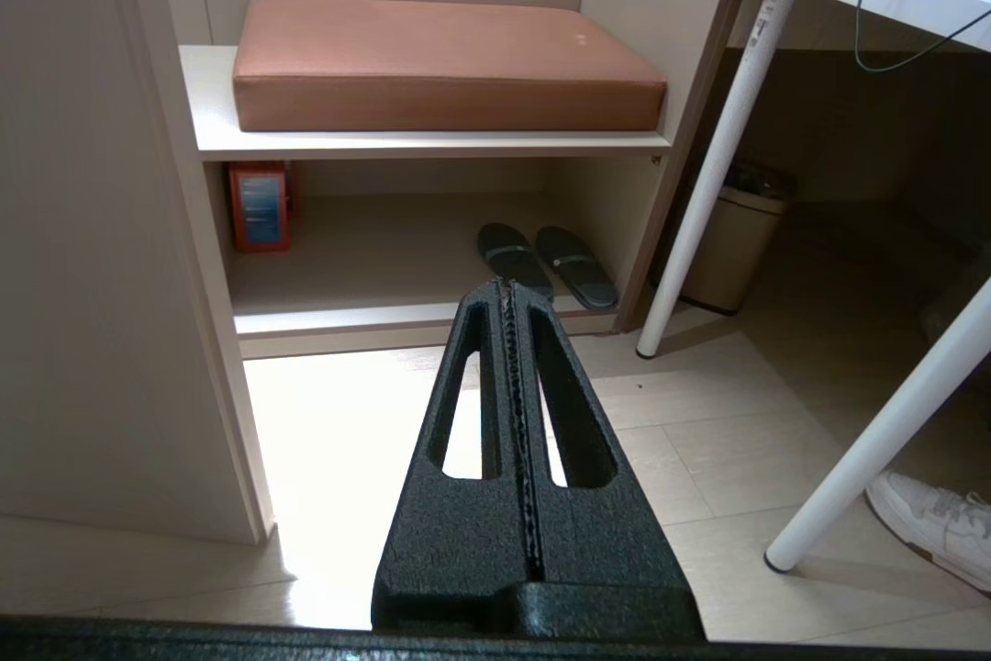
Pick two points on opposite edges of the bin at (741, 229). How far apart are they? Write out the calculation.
Actual size ≈ 32.6 cm
Endpoints: (708, 310), (767, 168)
Size in the image = √((767 - 708)² + (310 - 168)²) = 154 px
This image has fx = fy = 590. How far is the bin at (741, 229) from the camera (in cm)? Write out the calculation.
Depth = focal length × actual size / size in the image = 590 × 32.6 / 154 = 124.9 cm
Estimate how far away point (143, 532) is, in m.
0.85
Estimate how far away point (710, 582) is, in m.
0.87
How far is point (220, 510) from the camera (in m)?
0.80
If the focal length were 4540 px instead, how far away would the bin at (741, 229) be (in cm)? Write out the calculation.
Depth = focal length × actual size / size in the image = 4540 × 32.6 / 154 = 961.1 cm
